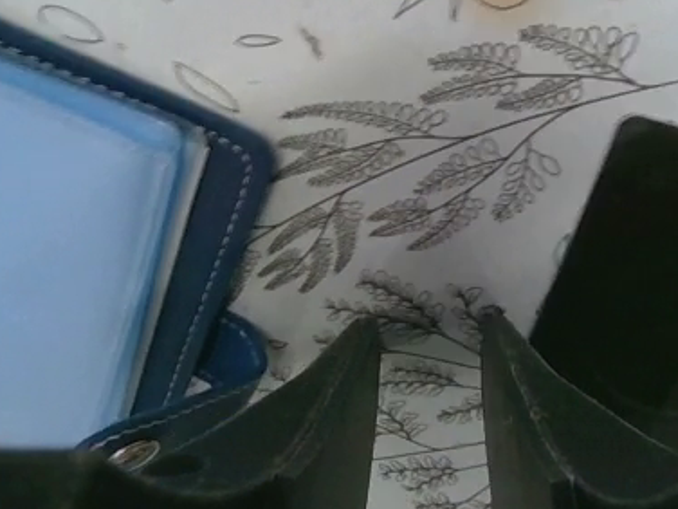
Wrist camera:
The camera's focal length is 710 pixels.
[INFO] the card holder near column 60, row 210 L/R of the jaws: Left
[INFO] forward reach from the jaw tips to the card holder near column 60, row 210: 0.7 centimetres
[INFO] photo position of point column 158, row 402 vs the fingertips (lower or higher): Lower
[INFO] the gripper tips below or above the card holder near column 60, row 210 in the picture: Below
